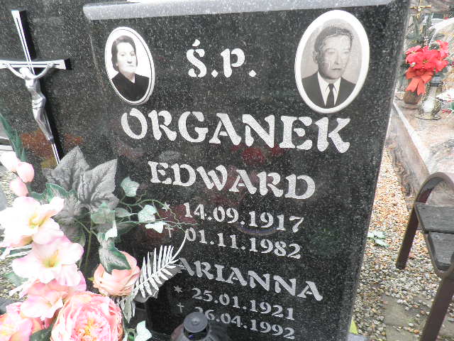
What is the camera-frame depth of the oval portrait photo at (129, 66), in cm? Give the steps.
Edges: (118, 27), (141, 104)
True span across the view ≈ 16.2 cm
Span in the image = √((141 - 118)² + (104 - 27)²) = 80 px
Focal length ≈ 310 px
Depth = focal length × true span / span in the image = 310 × 16.2 / 80 = 62.8 cm
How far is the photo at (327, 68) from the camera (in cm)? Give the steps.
Edges: (332, 10), (332, 113)
True span across the view ≈ 17.4 cm
Span in the image = 113 - 10 = 103 px
Depth = focal length × true span / span in the image = 310 × 17.4 / 103 = 52.4 cm
